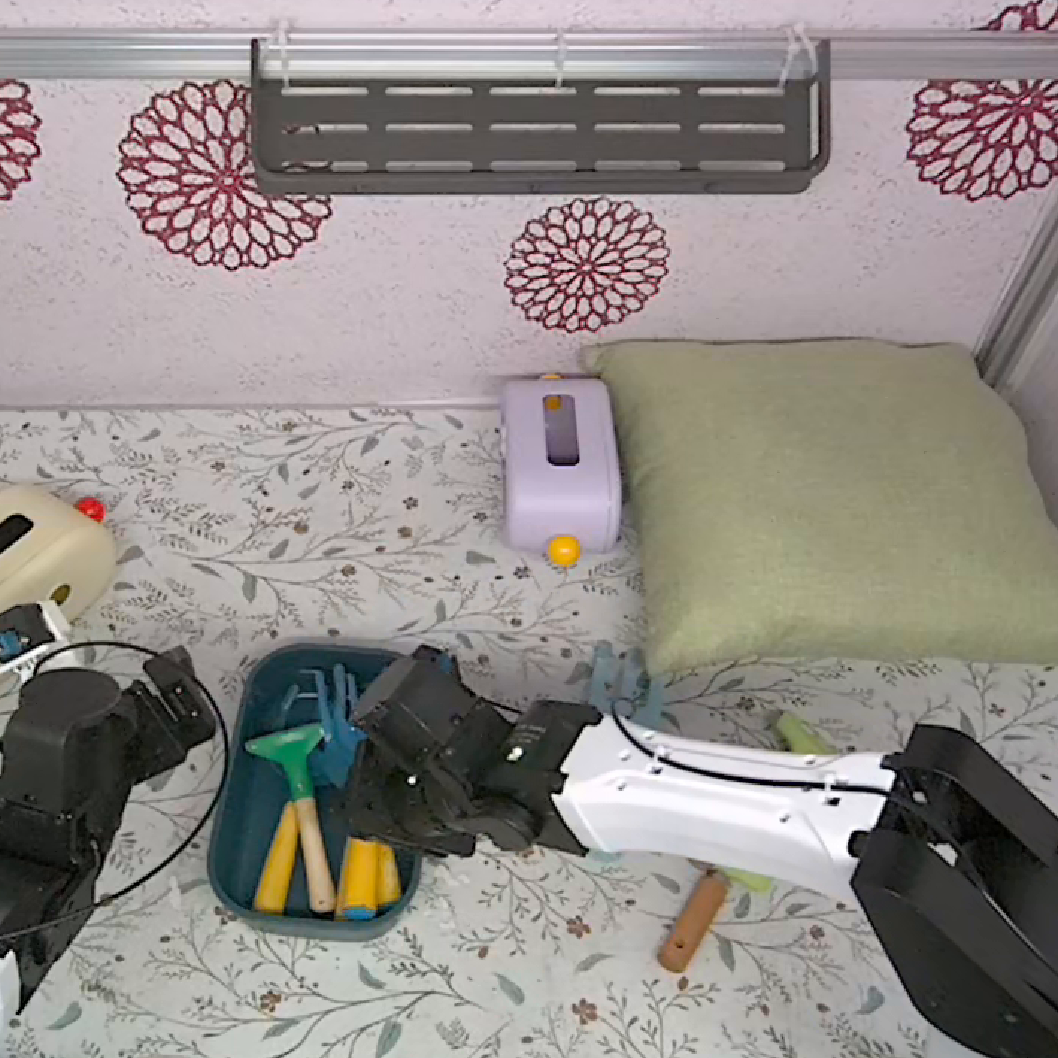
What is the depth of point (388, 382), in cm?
125.8
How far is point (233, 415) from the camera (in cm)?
124.6
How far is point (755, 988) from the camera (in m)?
0.848
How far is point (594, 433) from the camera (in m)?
1.086
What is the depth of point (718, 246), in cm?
113.4
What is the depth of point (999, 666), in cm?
102.2
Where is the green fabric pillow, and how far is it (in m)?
(794, 506), 0.985 m
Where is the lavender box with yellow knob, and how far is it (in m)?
(561, 469), 1.057 m
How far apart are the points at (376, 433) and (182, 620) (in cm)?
31.3
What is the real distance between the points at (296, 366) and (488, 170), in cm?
37.2
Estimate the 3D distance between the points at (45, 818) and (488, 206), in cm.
73.6
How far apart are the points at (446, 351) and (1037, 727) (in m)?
0.681
